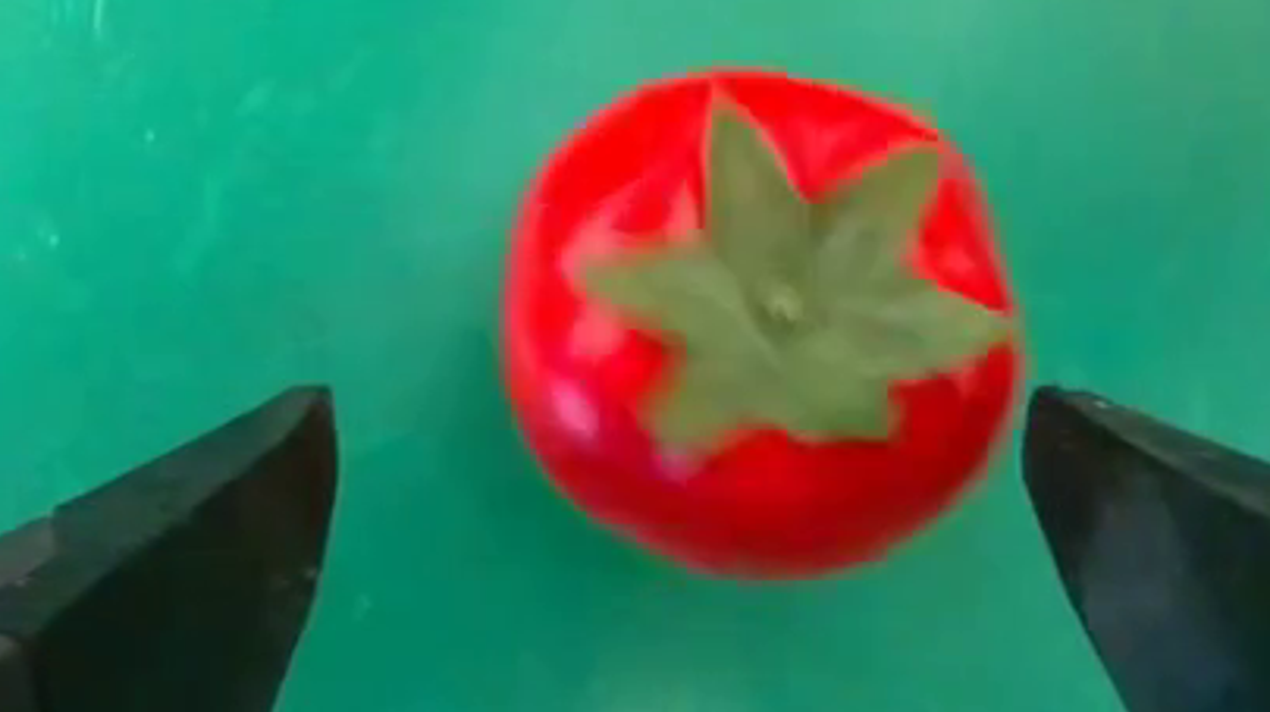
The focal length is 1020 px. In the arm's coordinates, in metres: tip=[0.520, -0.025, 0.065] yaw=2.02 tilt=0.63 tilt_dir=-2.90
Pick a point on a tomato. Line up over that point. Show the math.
Tomato: pixel (760, 318)
Going straight down, the gripper lands at: (677, 433)
Error right in the image ≈ 0.008 m
Error up in the image ≈ 0.013 m
Image right, in the arm's axes = (cos(yaw), sin(yaw)) = (cos(2.02), sin(2.02)) = (-0.434, 0.901)
Image up, in the arm's axes = (-sin(yaw), cos(yaw)) = (-0.901, -0.434)
Move = error right · image right + error up · image up = 0.008 · (-0.434, 0.901) + 0.013 · (-0.901, -0.434) = (-0.015, 0.002) m
Target = tip + move = (0.520, -0.025) + (-0.015, 0.002) = (0.505, -0.023) m
Distance to move = √((-0.015)² + 0.002²) = 0.015 m
Already lined up (within 0.02 m)? 0.015 < 0.02, so yes
